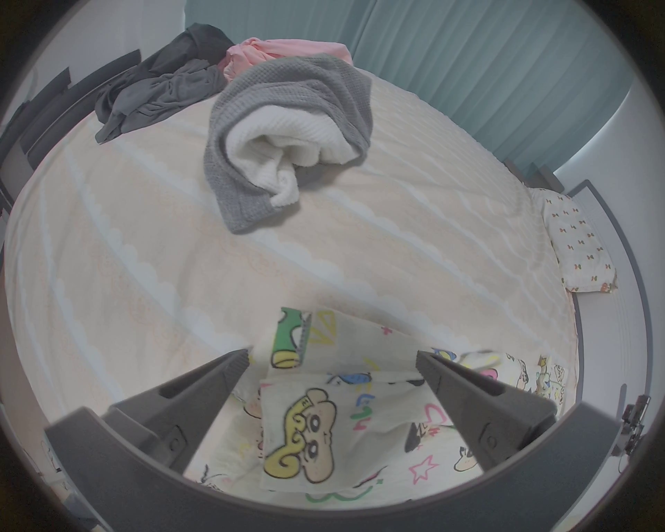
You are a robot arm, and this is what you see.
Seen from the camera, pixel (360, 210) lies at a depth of 17 cm.
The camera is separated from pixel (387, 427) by 7 cm.
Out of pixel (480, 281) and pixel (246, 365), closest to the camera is pixel (246, 365).
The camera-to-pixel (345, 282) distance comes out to 13 cm.
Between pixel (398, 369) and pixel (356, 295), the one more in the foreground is pixel (398, 369).
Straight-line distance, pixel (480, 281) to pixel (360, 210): 17 cm.
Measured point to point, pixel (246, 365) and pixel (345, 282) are 9 cm apart.
